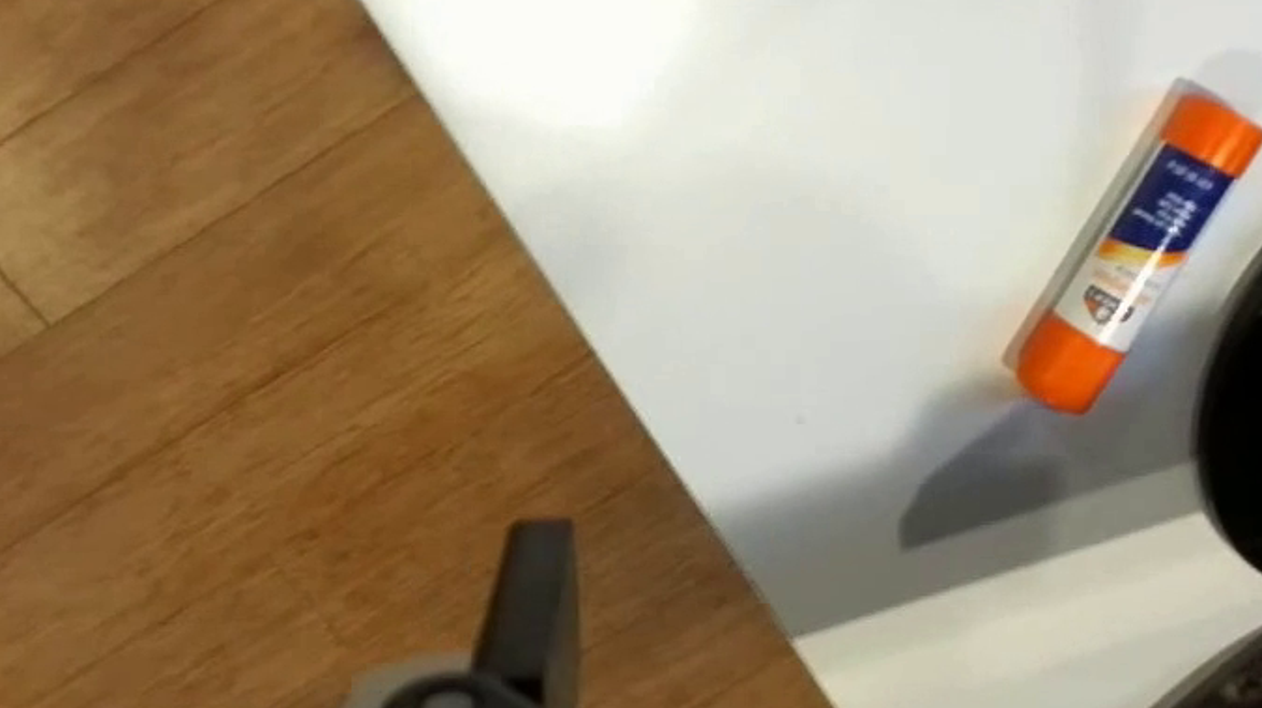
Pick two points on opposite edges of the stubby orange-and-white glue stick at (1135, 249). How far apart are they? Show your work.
Actual size ≈ 10.4 cm
Edge pixels: (1040, 399), (1227, 108)
Apparent size = sqrt((1227 - 1040)^2 + (399 - 108)^2) = 346 px
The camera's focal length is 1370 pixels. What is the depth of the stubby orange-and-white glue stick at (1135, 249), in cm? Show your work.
Depth = focal length * actual size / apparent size = 1370 * 10.4 / 346 = 41.2 cm
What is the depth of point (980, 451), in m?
0.477
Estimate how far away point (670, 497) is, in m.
1.370
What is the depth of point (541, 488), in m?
1.332
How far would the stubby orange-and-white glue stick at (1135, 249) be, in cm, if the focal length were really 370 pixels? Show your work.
Depth = focal length * actual size / apparent size = 370 * 10.4 / 346 = 11.1 cm
